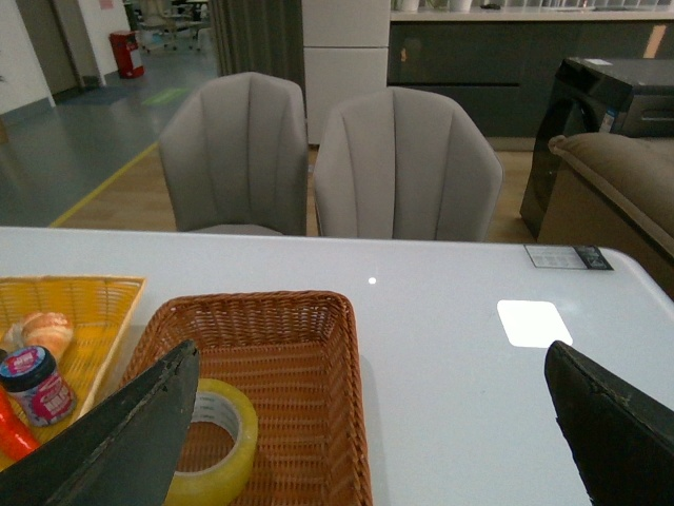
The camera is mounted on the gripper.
> Looking at this frame, should the TCP go left to align with the tape @ (221,405)? Write 1 for yes and 0 for no.
1
> Quick check: fingertips to the tape @ (221,405), along the approach axis, how far (centimetres)?
21.2 cm.
> In the hand cam, gripper up or down to aim squarely at the tape @ (221,405)?
Down.
